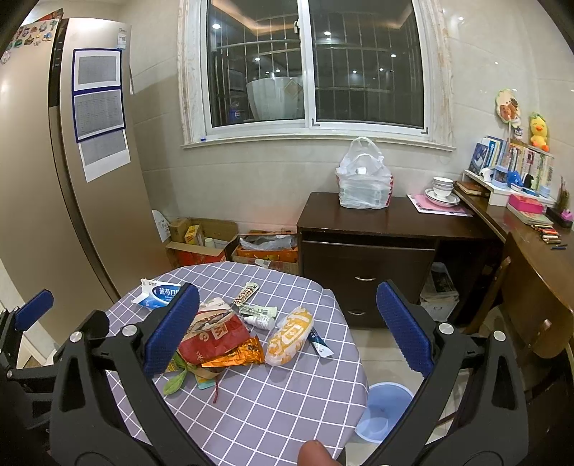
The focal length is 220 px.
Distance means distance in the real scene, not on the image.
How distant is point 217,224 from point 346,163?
38.06 inches

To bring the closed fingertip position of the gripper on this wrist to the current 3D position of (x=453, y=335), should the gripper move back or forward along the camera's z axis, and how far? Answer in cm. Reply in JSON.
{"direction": "back", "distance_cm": 7.1}

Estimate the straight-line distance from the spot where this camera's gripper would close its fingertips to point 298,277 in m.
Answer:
0.388

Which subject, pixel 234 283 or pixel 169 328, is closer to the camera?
pixel 169 328

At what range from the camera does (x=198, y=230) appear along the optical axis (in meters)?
1.456

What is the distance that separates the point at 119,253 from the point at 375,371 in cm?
140.4

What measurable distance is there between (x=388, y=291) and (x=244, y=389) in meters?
0.307

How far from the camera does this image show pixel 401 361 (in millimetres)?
853

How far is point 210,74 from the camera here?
3.894ft

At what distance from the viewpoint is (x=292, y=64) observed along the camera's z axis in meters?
1.062

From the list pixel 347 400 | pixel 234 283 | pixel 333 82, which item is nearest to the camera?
pixel 347 400

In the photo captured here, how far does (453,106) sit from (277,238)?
1.220m

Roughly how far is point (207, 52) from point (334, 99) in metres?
0.929

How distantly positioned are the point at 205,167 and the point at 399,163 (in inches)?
45.86

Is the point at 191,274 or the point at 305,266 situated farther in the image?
the point at 305,266

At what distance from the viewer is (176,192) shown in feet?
4.886

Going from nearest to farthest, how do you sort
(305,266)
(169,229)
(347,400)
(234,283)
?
1. (347,400)
2. (234,283)
3. (305,266)
4. (169,229)

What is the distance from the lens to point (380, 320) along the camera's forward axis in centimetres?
99.8

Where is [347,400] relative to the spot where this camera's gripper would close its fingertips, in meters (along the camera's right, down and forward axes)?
(0.086, 0.230, 0.111)

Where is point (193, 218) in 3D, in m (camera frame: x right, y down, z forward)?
(-0.705, -0.021, 1.548)

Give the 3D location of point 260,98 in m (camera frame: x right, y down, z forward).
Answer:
(-0.173, -0.760, 1.214)

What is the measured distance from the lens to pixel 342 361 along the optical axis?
0.305 m

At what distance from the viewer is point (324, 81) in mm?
1032

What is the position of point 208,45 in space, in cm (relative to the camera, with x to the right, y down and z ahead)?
(-53.8, -119.6, 107.7)

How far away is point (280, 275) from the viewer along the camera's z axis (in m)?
0.515

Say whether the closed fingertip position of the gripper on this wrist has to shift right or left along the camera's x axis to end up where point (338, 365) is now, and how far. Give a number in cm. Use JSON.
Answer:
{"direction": "right", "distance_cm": 8.2}

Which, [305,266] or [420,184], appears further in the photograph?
[420,184]
